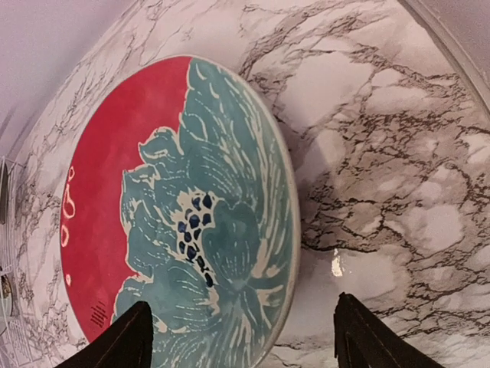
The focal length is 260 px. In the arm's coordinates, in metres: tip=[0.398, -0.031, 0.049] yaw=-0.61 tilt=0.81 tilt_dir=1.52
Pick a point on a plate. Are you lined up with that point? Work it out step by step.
Plate: at (179, 221)
Going straight down, the gripper lands at: (280, 293)
Offset right in the picture: about -0.063 m
Offset up in the picture: about 0.040 m
Picture right, in the arm's axes = (cos(yaw), sin(yaw)) = (cos(-0.61), sin(-0.61)) = (0.820, -0.573)
Picture up, in the arm's axes = (-sin(yaw), cos(yaw)) = (0.573, 0.820)
Move = offset right * picture right + offset up * picture up = -0.063 * (0.820, -0.573) + 0.040 * (0.573, 0.820) = (-0.029, 0.069) m
Target = tip + move = (0.398, -0.031) + (-0.029, 0.069) = (0.369, 0.038) m
Distance to move = sqrt((-0.029)^2 + 0.069^2) = 0.075 m
Lined up (within 0.02 m)? 0.075 >= 0.02, so no
